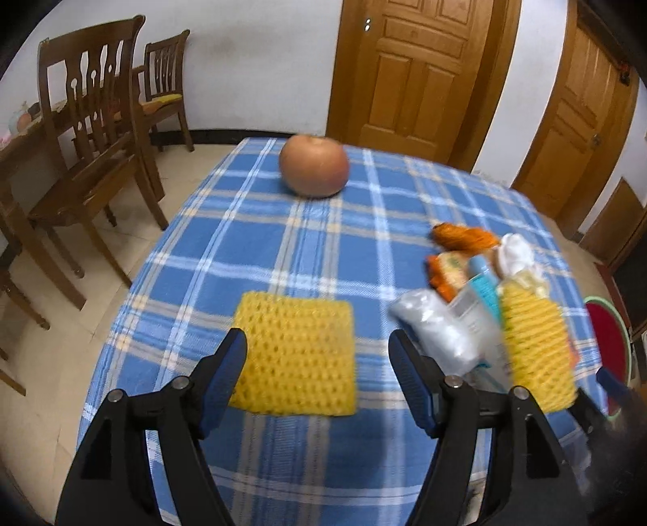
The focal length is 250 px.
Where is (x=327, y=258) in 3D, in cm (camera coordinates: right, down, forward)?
(0.6, -0.8, 21.2)

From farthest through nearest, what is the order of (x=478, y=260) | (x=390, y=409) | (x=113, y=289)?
1. (x=113, y=289)
2. (x=478, y=260)
3. (x=390, y=409)

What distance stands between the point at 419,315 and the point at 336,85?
1.467m

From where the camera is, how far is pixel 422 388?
7.1cm

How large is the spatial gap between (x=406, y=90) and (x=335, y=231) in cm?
159.9

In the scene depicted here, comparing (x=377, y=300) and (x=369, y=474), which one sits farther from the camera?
(x=377, y=300)

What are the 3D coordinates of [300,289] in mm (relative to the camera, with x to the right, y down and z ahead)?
(-15, 16, 190)

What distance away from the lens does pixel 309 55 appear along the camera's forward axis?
1.011 m

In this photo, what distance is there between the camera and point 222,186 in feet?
0.890

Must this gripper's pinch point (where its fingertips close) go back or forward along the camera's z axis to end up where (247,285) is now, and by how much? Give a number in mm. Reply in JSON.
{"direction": "forward", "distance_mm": 57}

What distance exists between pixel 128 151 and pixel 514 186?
7.205 ft

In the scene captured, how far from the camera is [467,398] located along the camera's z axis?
62 millimetres

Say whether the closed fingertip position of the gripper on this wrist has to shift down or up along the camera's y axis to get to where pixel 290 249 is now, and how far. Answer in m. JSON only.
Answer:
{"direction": "up", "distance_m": 0.051}

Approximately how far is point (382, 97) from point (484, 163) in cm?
80.3

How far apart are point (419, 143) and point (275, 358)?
1795 millimetres

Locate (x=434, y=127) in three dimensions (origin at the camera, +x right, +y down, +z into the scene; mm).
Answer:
(777, -963, 1380)

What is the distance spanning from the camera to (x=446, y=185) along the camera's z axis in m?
0.320

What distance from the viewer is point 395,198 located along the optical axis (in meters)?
0.281

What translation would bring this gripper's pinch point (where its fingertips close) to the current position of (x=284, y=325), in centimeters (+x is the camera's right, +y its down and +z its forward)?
(-2.3, 0.2, 2.2)

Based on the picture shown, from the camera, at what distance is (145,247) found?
3.113 feet

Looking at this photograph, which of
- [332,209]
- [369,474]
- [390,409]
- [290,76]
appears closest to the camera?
[369,474]

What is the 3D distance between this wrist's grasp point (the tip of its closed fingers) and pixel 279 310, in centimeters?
3.9

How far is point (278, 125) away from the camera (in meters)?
1.401

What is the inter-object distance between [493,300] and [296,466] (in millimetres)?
161

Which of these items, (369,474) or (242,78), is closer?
(369,474)

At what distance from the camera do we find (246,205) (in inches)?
9.81

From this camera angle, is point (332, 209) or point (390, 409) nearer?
point (390, 409)
